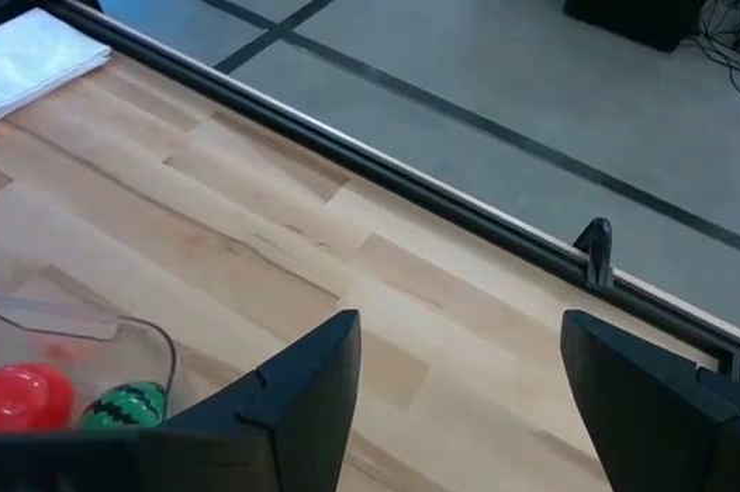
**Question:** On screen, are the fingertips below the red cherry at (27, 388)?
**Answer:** no

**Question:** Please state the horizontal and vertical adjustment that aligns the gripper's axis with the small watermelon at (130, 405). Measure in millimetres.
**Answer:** left: 192 millimeters, then down: 128 millimeters

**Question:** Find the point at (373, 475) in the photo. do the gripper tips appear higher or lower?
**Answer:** higher

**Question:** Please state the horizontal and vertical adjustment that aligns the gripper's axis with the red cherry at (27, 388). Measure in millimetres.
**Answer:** left: 267 millimeters, then down: 128 millimeters

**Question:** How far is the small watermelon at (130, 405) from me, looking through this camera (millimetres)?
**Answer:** about 274 millimeters

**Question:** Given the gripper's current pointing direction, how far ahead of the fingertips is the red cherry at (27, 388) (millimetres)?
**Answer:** about 142 millimeters

